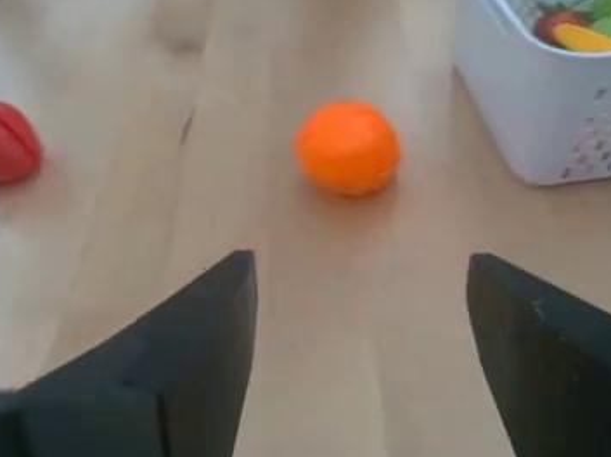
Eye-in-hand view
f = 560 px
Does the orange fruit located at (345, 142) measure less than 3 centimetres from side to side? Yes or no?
No.
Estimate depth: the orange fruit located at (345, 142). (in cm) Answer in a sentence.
The estimated depth of the orange fruit located at (345, 142) from the camera is 27.4 centimetres.
